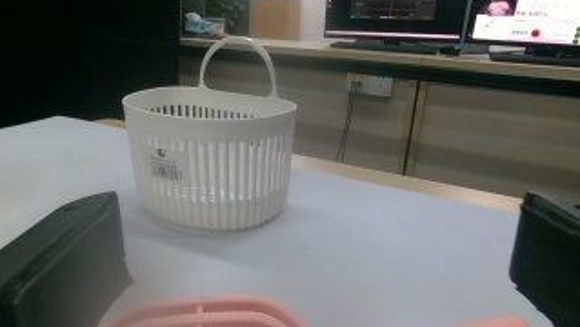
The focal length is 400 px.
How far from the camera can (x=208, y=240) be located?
321 mm

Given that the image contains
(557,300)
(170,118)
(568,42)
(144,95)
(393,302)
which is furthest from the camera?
(568,42)

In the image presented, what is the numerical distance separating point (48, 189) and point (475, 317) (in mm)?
404

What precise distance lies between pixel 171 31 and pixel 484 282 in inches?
54.48

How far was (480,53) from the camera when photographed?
1.559 m

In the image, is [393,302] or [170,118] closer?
[393,302]

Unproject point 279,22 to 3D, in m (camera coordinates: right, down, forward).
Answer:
(-0.106, -1.341, 3.809)

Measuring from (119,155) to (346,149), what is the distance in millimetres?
1184

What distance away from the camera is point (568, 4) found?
4.659ft

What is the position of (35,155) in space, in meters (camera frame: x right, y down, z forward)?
(-0.325, -0.010, 0.495)

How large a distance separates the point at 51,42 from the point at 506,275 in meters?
1.741

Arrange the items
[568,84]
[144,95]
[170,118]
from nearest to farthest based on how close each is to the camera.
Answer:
1. [170,118]
2. [144,95]
3. [568,84]

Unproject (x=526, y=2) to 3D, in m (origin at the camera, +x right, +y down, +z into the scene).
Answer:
(0.863, -0.588, 1.476)

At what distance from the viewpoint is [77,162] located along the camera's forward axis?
18.63 inches

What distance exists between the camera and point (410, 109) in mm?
1454

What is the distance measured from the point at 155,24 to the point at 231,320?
4.754 ft

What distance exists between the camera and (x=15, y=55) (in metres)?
1.403

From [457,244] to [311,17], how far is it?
353.4 centimetres

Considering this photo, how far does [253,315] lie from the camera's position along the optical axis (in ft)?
0.633

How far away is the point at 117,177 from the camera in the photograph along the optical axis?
0.437 metres

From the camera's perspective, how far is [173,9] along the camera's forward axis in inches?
54.70

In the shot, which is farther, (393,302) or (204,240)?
(204,240)
